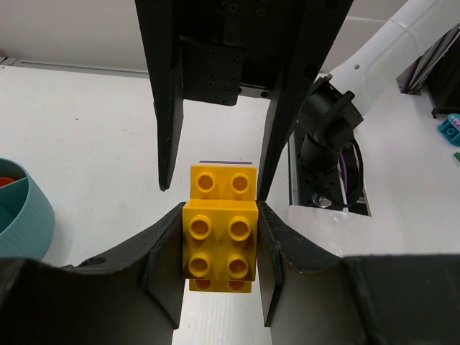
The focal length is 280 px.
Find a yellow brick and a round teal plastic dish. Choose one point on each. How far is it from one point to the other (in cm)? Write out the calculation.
Yellow brick: pixel (219, 235), depth ≈ 11.9 cm
Round teal plastic dish: pixel (27, 221), depth ≈ 31.9 cm
Gap in the image plane ≈ 23.0 cm
Depth gap = 31.9 − 11.9 = 20.0 cm
Distance = √(gap in the image plane² + depth gap²) = √(23.0² + 20.0²) = 30.5 cm
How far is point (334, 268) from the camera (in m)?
0.040
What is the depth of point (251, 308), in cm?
34.5
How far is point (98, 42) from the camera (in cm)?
67.3
